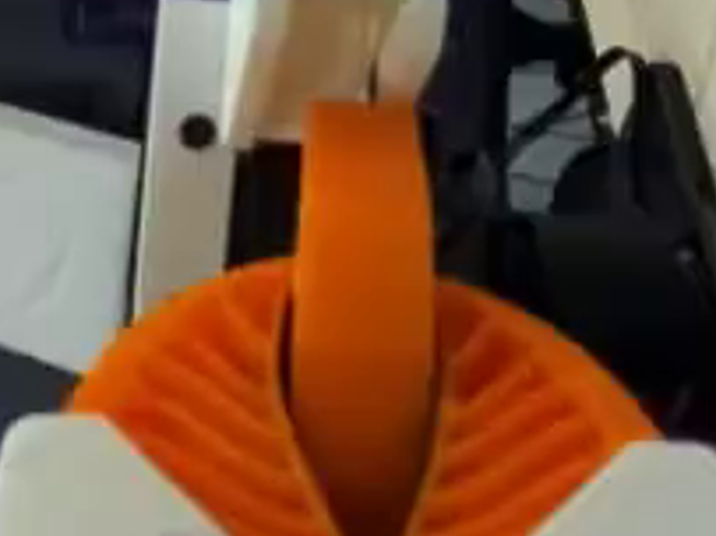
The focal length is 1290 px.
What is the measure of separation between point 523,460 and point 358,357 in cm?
2.6

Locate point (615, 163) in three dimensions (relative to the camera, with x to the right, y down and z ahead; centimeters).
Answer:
(10.5, -4.3, 52.7)

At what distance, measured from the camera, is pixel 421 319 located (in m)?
0.17

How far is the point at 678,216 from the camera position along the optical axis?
463 mm

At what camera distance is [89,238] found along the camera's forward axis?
31.2 cm

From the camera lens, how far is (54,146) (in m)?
0.31

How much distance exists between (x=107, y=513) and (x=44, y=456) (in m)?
0.01

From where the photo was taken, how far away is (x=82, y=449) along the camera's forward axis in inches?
5.98

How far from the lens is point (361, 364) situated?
17.0 centimetres

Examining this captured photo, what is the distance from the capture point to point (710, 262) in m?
0.44

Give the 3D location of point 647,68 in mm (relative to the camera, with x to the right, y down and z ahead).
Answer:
(113, -78, 505)

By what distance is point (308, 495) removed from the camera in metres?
0.15

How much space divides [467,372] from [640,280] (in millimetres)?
277

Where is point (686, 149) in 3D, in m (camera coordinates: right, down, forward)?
(0.120, -0.044, 0.474)

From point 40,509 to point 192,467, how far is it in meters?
0.02

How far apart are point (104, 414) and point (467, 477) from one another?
46 millimetres

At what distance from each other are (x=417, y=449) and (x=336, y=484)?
12 millimetres

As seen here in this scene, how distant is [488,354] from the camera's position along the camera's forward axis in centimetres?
17.3
